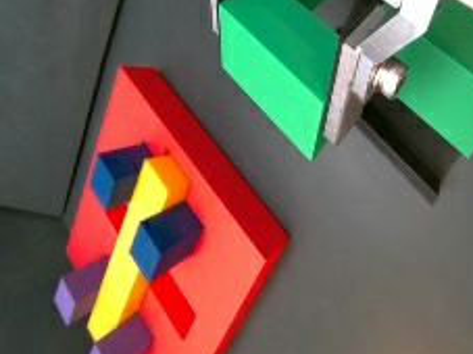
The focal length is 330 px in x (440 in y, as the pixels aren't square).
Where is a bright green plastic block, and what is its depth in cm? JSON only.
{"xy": [276, 46], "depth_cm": 14.3}
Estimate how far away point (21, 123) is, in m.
0.47
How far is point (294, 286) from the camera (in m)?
0.34
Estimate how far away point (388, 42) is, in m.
0.10
